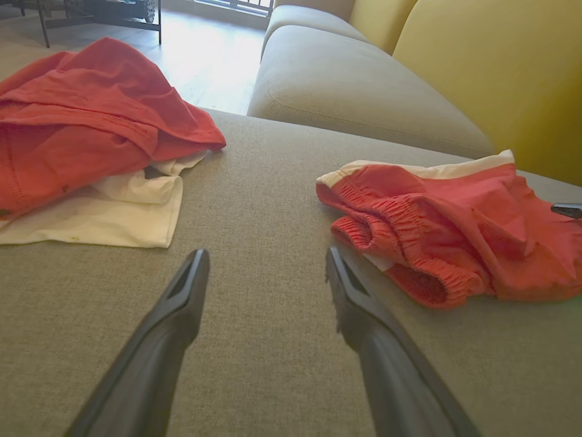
1. What is the true 3D distance from the surface at (398,371) to the surface at (2,23)?
[A] 167.2 centimeters [B] 591.6 centimeters [C] 254.7 centimeters [D] 388.2 centimeters
[C]
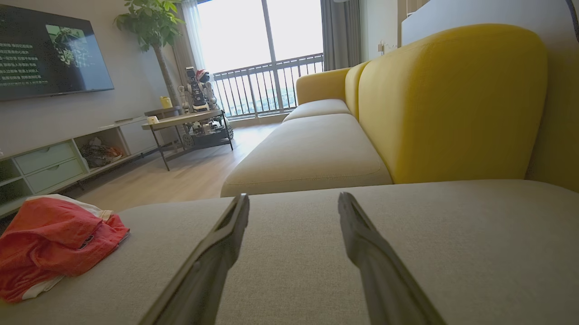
2. What is the true 3D distance from the surface at (158,108) to the surface at (241,11)?
[A] 189.2 centimeters [B] 120.3 centimeters [C] 467.7 centimeters [D] 297.5 centimeters
[A]
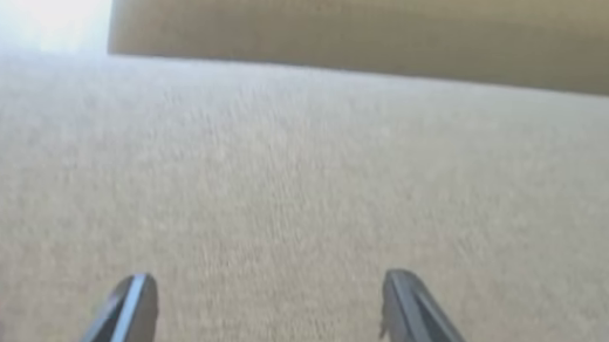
3. What is the true 3D distance from the surface at (426,239) to the surface at (286,150)?
[A] 27.5 centimeters [B] 3.4 centimeters [C] 13.7 centimeters [D] 6.9 centimeters
[D]
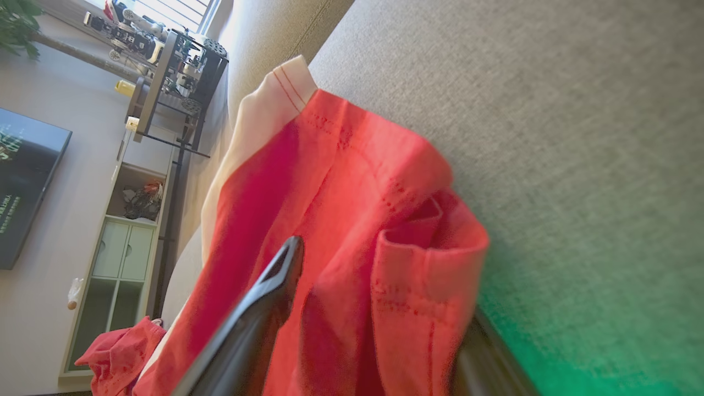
4. What is the true 3D distance from the surface at (320,128) to the surface at (151,247)?
[A] 143.8 centimeters [B] 331.0 centimeters [C] 94.7 centimeters [D] 218.1 centimeters
[D]
